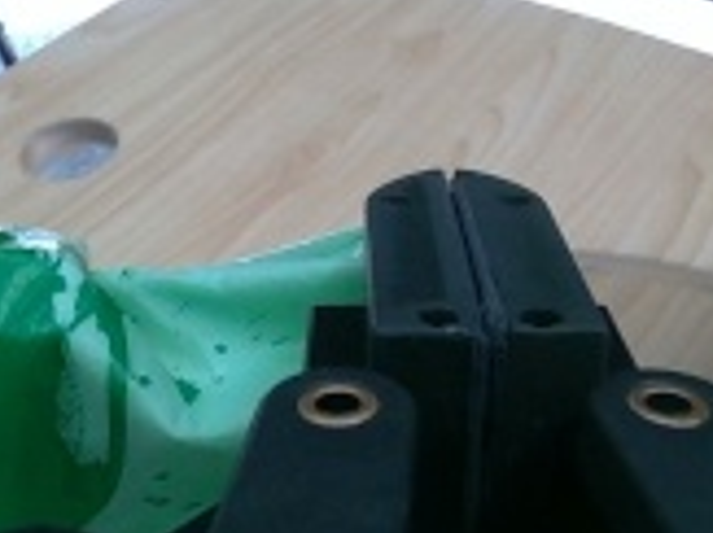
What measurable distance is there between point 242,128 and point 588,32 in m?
0.204

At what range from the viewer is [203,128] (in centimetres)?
48.6

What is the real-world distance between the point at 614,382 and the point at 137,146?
42.9 centimetres

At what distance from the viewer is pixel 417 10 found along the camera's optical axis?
55.3cm

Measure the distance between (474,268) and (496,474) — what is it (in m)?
0.020

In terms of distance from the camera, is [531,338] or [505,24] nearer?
[531,338]

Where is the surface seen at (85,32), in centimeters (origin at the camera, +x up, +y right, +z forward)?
(13.9, -16.0, 55.5)

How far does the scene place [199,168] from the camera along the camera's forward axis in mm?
465

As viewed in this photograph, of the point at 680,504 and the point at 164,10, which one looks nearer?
the point at 680,504

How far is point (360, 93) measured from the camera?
502mm

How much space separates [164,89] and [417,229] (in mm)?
437

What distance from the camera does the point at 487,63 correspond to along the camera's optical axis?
0.515m

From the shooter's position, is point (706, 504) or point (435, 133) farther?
point (435, 133)

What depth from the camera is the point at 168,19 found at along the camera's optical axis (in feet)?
1.841

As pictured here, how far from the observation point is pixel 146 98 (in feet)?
1.662

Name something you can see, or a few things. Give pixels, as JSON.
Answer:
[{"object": "crumpled green bag", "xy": [10, 391]}]

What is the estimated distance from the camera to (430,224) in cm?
10.0

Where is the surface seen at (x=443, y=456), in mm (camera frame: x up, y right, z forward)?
(-16, 7, 82)
